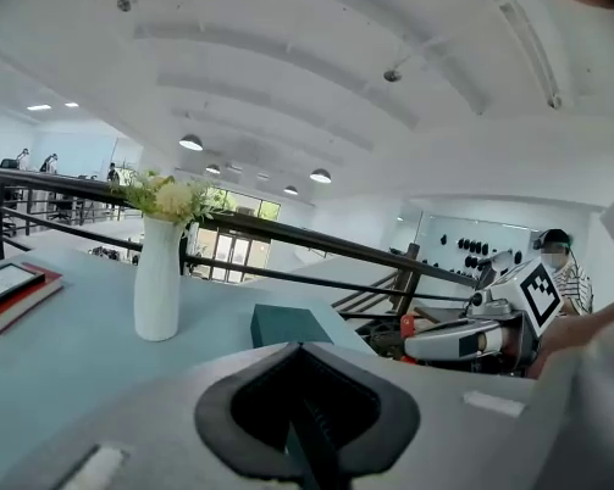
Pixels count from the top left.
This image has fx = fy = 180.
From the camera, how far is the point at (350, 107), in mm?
3272mm
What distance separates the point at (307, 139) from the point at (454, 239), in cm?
469.3cm
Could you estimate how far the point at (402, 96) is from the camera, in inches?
102.7in
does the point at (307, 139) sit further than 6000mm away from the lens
No
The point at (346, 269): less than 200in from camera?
Yes
